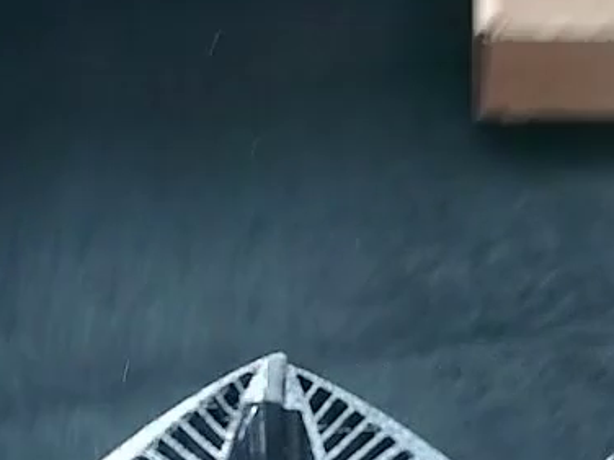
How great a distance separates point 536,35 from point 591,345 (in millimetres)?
98

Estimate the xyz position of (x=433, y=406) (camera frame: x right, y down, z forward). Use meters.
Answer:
(0.035, 0.048, 0.200)

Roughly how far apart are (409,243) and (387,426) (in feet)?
0.435

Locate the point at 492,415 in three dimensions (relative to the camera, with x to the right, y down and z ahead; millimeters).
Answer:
(50, 50, 198)

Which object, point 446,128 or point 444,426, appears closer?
point 444,426

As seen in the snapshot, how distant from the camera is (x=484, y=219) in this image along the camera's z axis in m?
0.236

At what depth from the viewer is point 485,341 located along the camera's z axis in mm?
211

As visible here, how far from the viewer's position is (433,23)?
11.57 inches

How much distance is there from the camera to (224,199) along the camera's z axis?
0.814 feet

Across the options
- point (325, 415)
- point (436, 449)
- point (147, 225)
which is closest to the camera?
point (325, 415)

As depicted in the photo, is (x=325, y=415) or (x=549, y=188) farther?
(x=549, y=188)

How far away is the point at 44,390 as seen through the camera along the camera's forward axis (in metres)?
0.214

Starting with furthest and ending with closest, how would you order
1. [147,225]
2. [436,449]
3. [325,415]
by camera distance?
1. [147,225]
2. [436,449]
3. [325,415]

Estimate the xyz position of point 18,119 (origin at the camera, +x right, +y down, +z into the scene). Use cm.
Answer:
(-10.3, -3.9, 27.2)

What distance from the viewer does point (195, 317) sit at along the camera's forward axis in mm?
223

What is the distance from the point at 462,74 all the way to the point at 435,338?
0.112m

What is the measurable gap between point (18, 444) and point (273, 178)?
4.40 inches

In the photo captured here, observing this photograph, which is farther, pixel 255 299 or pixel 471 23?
pixel 471 23

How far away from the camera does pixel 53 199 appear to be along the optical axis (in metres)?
0.252

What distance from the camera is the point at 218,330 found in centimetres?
22.0

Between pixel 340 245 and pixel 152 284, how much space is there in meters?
0.060

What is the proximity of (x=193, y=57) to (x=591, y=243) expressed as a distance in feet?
0.525

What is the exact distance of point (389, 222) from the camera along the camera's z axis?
0.781 feet
